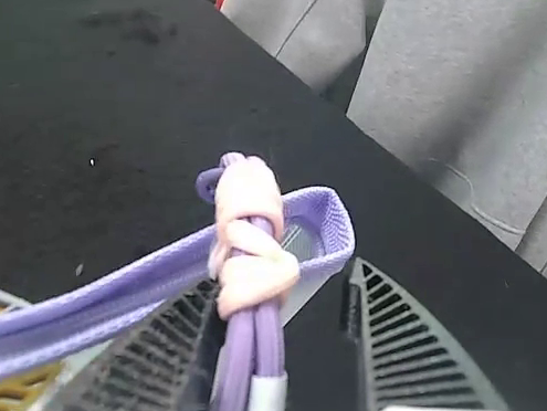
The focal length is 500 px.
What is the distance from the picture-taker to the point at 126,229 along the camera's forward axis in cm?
39.1

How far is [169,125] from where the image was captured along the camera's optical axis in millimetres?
473

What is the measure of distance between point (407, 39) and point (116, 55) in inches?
13.24

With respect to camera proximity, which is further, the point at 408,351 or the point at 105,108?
the point at 105,108

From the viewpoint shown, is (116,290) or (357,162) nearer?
(116,290)

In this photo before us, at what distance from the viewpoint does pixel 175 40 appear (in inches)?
22.07

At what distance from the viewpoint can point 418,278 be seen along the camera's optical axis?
41.0 cm

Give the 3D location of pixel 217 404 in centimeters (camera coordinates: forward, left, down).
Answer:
(10.2, 1.1, 4.0)

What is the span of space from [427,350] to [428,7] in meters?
0.557

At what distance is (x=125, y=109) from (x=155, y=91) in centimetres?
4.1

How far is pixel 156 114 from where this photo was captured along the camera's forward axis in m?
0.479

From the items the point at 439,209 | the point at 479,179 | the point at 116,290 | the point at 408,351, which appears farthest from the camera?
the point at 479,179

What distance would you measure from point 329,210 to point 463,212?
0.340m

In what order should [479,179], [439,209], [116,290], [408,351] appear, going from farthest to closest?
[479,179], [439,209], [116,290], [408,351]

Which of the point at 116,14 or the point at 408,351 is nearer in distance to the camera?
the point at 408,351

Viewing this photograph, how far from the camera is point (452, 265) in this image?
1.392ft

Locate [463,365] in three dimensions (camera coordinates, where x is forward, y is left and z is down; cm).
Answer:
(9.4, -3.5, 3.0)

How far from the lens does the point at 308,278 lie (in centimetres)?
14.4

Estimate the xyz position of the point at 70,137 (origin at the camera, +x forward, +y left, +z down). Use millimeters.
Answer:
(440, 178, -60)

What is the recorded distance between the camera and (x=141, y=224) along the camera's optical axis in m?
0.396

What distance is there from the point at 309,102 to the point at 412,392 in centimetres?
46.6

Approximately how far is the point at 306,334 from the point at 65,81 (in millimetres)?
333

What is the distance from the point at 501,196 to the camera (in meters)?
0.600
